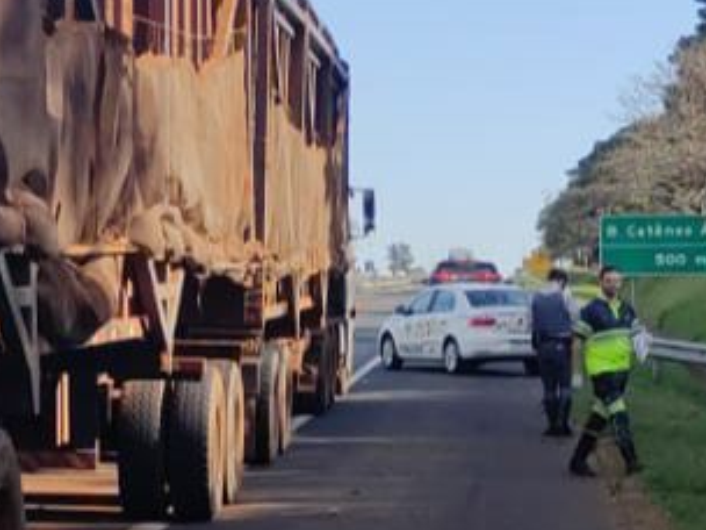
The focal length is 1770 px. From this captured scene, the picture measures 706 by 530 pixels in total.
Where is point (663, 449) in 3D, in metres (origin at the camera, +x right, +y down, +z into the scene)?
(2.89, 1.72, 16.46)

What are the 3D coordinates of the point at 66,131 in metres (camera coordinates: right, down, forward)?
(-1.40, -0.65, 8.69)

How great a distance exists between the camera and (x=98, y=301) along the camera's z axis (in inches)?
360

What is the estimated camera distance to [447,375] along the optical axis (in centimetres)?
3054

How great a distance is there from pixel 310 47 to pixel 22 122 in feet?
38.8

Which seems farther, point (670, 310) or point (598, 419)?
point (670, 310)

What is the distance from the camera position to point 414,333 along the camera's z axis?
104 feet

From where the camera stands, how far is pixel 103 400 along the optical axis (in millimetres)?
12698

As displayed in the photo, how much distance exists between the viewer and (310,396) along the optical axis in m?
22.0

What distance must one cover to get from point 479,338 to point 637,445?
13.2 m

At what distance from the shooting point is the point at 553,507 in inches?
525

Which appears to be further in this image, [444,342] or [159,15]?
[444,342]

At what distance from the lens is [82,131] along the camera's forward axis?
9.00 metres

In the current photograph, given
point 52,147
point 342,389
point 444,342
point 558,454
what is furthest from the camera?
point 444,342

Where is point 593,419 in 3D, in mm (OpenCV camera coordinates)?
(2028, 1304, 14912)

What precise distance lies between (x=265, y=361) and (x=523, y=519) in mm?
4135

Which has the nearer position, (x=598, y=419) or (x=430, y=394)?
(x=598, y=419)

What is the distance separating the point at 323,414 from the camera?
72.9ft

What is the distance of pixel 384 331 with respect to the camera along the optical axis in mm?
32577

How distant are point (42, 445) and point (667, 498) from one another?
463 cm

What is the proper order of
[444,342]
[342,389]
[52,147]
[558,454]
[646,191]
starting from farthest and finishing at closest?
1. [646,191]
2. [444,342]
3. [342,389]
4. [558,454]
5. [52,147]

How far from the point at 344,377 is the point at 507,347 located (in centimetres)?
538

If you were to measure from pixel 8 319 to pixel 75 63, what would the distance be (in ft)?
5.31
